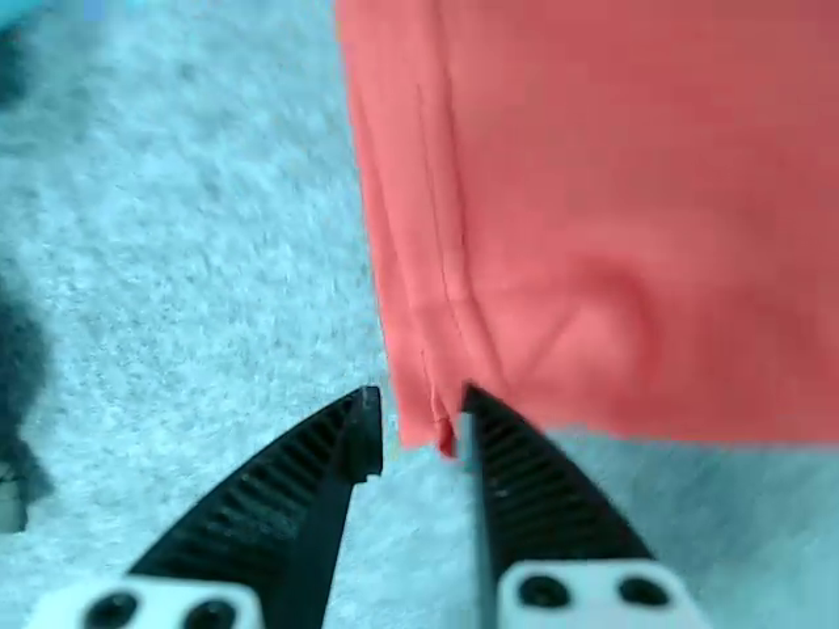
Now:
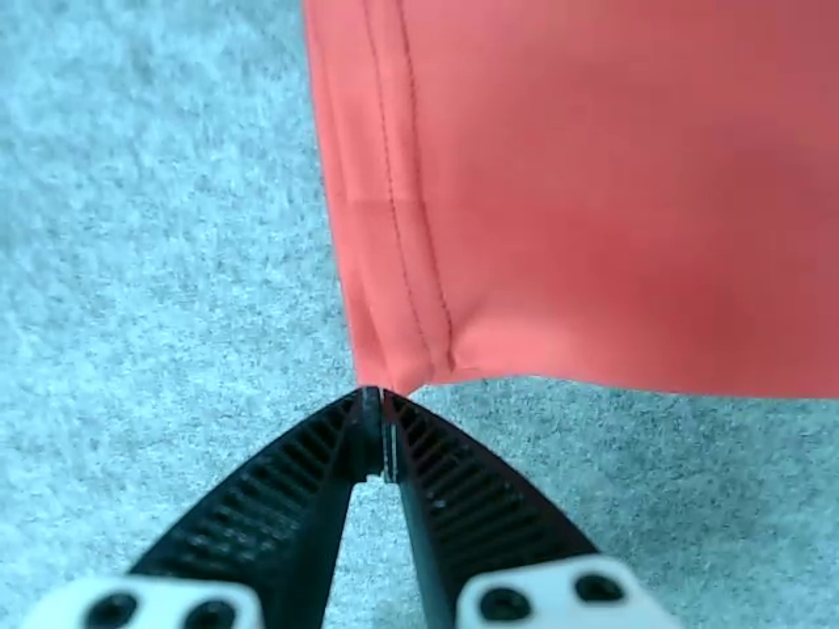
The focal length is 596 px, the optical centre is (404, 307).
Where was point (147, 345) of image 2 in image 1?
[214, 411]
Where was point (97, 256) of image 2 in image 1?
[172, 339]
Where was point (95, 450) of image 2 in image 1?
[166, 502]
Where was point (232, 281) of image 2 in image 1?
[287, 355]
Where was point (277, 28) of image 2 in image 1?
[320, 149]
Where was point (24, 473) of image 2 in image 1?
[102, 525]
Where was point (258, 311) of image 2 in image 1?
[310, 379]
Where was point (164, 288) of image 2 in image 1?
[229, 364]
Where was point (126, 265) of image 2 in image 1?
[197, 346]
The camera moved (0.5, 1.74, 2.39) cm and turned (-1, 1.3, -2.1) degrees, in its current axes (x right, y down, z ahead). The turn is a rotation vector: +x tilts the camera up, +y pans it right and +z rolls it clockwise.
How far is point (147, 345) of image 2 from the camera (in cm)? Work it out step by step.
Same point in image 1: (214, 411)
Lens distortion: small
With the camera's turn undone = (214, 411) rotated by (1, -1.3, 2.1) degrees = (196, 394)
Shift in x = 196 - 147 = 49 px
Pixels from centre = 196 - 404 = -208 px
Depth = (focal length * move right - pixels from centre * move ahead) / shift = (596 * 0.5 - (-208) * 2.39) / 49 = (298 - (-497.12)) / 49 = 795.12 / 49 = 16.2 cm
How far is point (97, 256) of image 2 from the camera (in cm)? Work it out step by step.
Same point in image 1: (172, 339)
Lens distortion: small
With the camera's turn undone = (172, 339) rotated by (1, -1.3, 2.1) degrees = (156, 320)
Shift in y = 320 - 256 = 64 px
Pixels from centre = 320 - 307 = 13 px
Depth = (focal length * move down - pixels from centre * move ahead) / shift = (596 * 1.74 - 13 * 2.39) / 64 = (1037.04 - 31.07) / 64 = 1005.97 / 64 = 15.7 cm
